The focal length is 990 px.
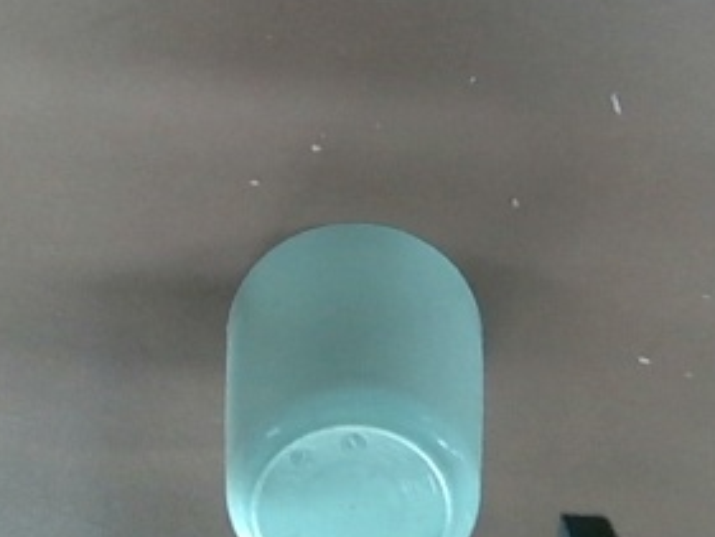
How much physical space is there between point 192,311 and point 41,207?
0.05 metres

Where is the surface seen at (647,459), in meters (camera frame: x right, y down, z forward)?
(0.090, 0.059, 0.314)

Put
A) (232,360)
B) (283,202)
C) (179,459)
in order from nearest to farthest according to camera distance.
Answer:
(232,360) < (283,202) < (179,459)

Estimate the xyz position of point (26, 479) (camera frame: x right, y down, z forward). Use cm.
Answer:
(-10.5, 6.7, 31.7)

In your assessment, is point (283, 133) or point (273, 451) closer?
point (273, 451)

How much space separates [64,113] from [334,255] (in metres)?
0.09

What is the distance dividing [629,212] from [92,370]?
16.7 cm

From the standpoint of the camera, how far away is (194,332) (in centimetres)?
29.8

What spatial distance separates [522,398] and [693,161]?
0.09m

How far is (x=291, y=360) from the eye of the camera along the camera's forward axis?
231mm

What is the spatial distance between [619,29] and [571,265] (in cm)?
7.0

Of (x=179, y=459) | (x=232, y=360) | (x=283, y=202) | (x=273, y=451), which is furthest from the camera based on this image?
(x=179, y=459)

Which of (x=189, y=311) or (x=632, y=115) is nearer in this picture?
(x=632, y=115)

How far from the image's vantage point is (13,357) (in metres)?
0.30

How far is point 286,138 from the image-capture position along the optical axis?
0.902 feet

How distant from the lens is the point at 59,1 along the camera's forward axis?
0.852 feet

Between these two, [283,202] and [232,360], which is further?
[283,202]

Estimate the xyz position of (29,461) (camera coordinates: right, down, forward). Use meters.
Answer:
(-0.104, 0.061, 0.315)

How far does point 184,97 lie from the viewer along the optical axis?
0.27 metres

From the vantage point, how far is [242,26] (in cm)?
26.3

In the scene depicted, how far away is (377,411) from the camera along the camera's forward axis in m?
0.22

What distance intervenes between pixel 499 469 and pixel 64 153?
0.16 m

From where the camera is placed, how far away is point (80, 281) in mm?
291
